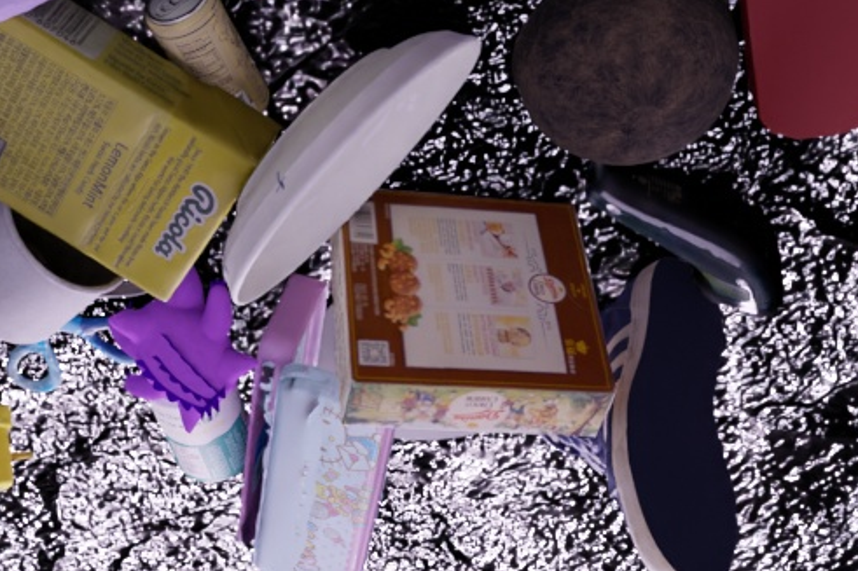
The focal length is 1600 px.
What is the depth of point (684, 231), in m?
0.916
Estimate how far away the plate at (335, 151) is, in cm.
82.0
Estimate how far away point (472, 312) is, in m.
0.882
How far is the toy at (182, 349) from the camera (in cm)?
94.7
